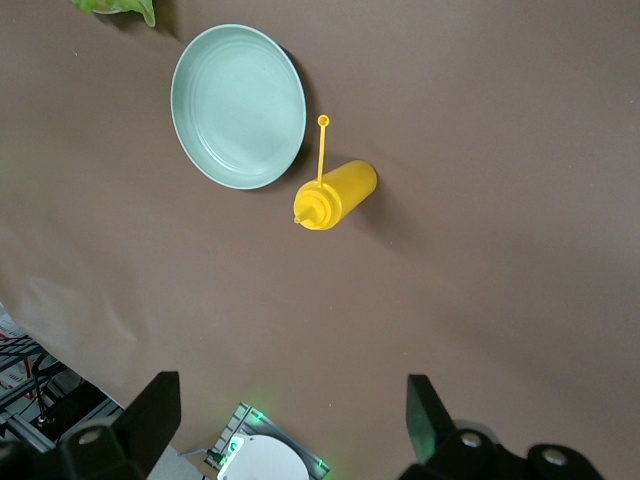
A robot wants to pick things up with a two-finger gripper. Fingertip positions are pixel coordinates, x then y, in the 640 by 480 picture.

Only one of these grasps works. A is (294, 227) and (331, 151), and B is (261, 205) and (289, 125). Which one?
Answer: A

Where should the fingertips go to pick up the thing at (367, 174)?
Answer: [[286, 192], [371, 200]]

